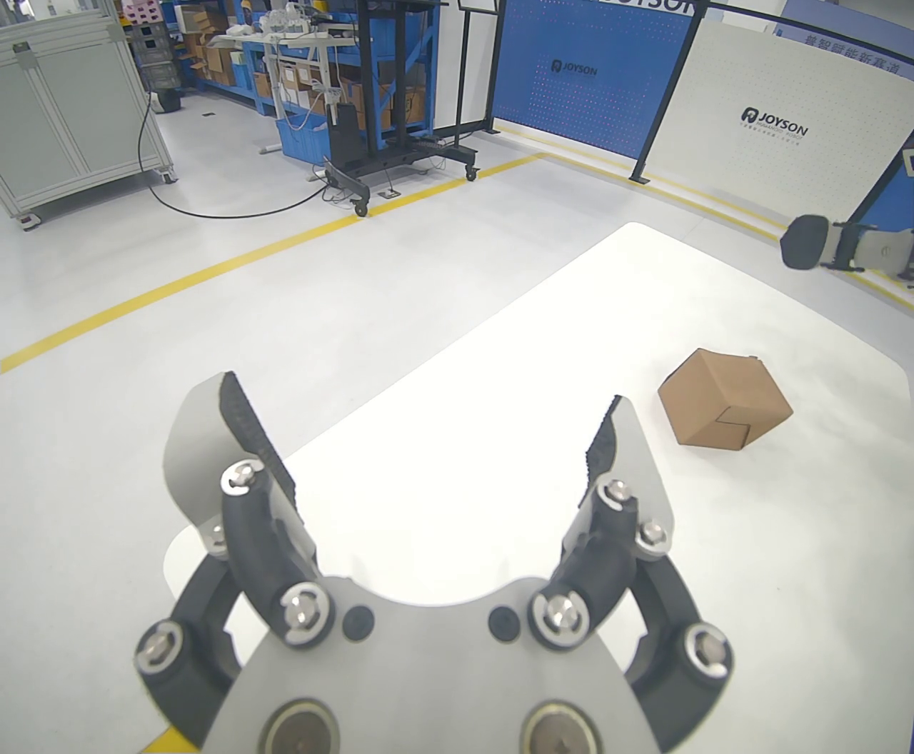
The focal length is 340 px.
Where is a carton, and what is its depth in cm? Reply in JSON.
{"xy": [723, 408], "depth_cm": 33.6}
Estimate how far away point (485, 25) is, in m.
2.624
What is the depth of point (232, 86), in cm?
347.2
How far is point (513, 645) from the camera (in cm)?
5.8
